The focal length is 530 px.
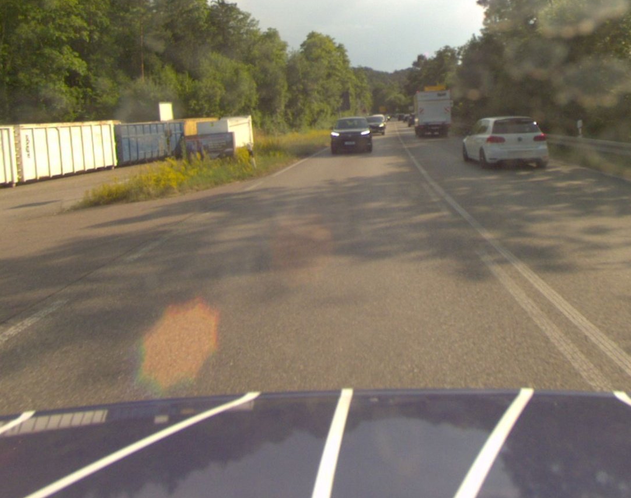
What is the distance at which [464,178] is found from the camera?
1325 centimetres

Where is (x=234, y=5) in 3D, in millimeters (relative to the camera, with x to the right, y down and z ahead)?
(-10640, -31776, 65618)

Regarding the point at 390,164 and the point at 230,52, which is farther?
the point at 230,52

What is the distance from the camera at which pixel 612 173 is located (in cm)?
1277

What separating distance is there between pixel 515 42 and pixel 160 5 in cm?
3623

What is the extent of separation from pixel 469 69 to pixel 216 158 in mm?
25320

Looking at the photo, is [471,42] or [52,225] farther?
[471,42]

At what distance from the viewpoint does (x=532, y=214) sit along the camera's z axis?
332 inches

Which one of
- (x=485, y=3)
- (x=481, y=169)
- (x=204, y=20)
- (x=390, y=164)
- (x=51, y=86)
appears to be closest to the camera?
(x=481, y=169)

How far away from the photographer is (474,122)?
3997 cm

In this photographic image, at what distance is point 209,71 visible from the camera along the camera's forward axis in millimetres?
47189

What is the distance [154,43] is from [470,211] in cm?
4753

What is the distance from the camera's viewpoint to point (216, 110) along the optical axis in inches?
1653

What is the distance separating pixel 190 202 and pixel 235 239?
16.3 feet

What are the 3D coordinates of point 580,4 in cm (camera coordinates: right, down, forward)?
(932, -838, 1668)

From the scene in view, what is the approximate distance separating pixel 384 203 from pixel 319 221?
186cm

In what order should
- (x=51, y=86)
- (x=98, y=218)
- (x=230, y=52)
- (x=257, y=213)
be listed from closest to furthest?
(x=257, y=213) → (x=98, y=218) → (x=51, y=86) → (x=230, y=52)

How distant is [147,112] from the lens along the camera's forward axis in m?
42.0

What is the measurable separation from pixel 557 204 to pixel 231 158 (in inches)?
484

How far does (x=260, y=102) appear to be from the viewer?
51.4m

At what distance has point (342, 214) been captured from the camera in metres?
9.14

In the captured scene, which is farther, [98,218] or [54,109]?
[54,109]

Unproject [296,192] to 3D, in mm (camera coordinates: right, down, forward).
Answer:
(-416, -1319, 12247)
